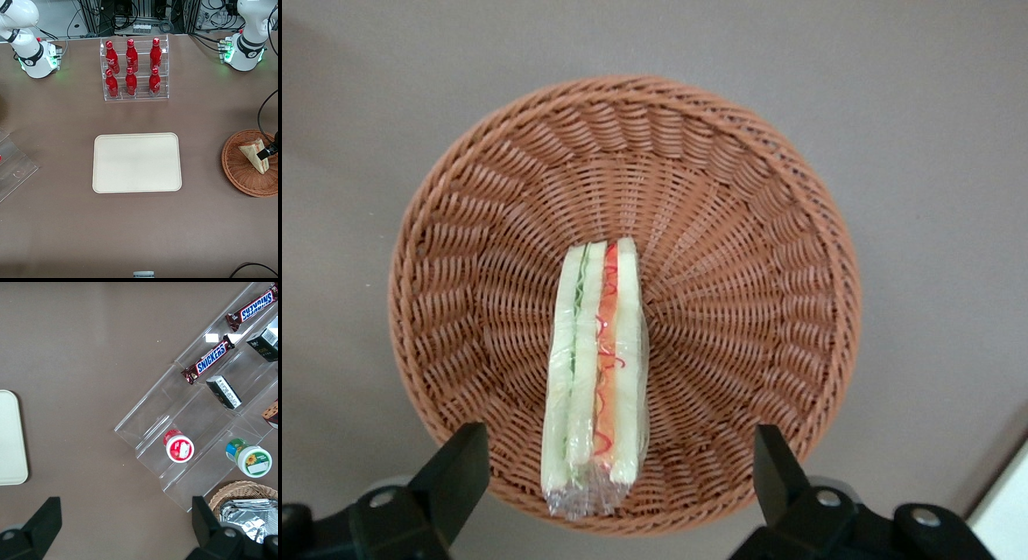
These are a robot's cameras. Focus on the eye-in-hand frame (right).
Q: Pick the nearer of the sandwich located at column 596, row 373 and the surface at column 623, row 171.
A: The sandwich located at column 596, row 373.
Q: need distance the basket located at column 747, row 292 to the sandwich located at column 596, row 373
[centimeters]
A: 12.7 cm.
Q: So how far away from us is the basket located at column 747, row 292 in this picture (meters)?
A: 0.315 m.
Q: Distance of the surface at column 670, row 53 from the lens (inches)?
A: 12.0 in.
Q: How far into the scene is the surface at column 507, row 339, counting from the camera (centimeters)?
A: 32.8 cm.
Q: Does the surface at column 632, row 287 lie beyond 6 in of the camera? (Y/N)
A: Y.
